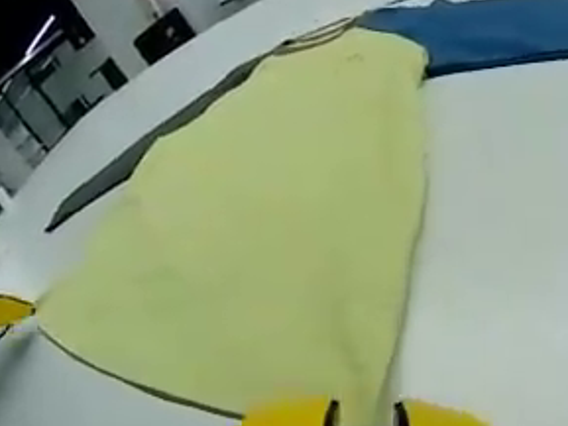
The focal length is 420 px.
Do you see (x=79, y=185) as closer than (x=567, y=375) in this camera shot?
No

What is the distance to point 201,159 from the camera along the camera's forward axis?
351 mm

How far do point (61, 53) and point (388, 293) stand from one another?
5922 mm

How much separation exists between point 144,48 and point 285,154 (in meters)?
2.816

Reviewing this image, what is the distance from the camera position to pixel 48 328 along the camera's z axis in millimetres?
333

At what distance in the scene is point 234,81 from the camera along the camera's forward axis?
0.512 metres

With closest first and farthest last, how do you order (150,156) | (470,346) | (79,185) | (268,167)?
(470,346)
(268,167)
(150,156)
(79,185)

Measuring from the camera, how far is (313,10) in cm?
60.4

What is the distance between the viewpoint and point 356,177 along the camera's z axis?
0.699 ft

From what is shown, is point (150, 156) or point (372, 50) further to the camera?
point (150, 156)

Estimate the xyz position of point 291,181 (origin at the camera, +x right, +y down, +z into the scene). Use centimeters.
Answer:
(0.5, -1.8, 24.4)

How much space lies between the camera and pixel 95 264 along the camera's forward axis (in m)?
0.344

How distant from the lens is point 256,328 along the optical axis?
0.182 meters

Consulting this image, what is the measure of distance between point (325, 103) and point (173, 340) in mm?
193

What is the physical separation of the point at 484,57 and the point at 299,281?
0.191m

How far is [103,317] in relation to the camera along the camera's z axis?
279mm

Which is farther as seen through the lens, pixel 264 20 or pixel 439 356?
pixel 264 20

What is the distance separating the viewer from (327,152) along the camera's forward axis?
0.245 meters

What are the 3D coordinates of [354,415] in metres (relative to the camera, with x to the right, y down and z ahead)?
(0.022, 0.069, 0.128)

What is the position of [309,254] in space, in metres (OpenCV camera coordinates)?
(0.012, 0.019, 0.194)

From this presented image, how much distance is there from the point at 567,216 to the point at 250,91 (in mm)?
342

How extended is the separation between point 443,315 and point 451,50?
21.4cm

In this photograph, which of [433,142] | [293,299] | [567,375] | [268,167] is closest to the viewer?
[567,375]
